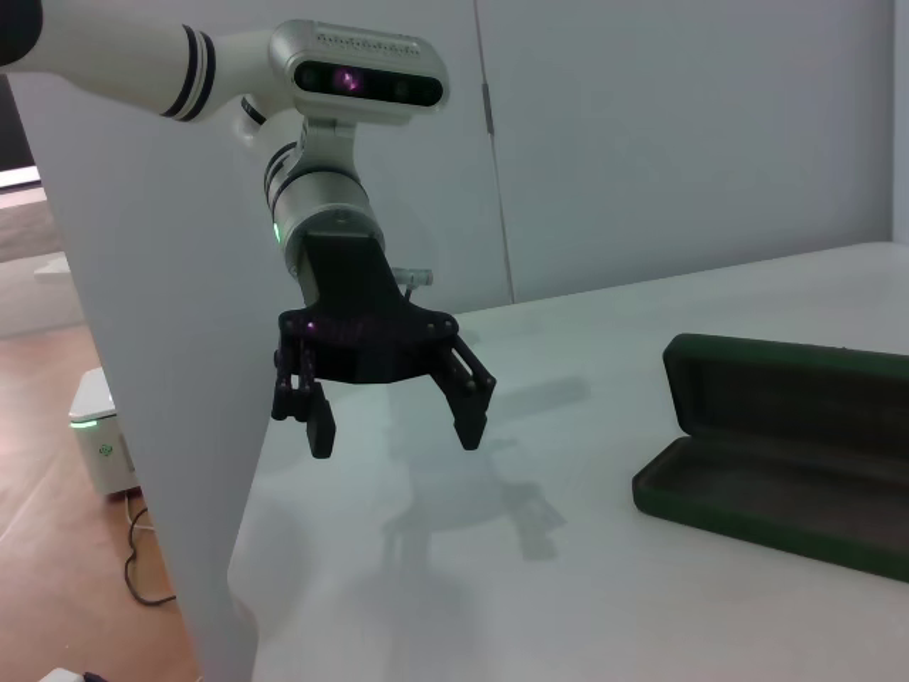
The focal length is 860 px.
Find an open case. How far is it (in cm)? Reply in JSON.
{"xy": [781, 461], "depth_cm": 46.3}
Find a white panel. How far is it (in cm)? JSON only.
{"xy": [158, 428], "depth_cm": 77.1}
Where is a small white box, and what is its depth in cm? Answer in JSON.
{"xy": [104, 448], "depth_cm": 218.3}
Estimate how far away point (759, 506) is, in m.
0.426
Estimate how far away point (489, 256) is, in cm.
77.4
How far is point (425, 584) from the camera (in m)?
0.416
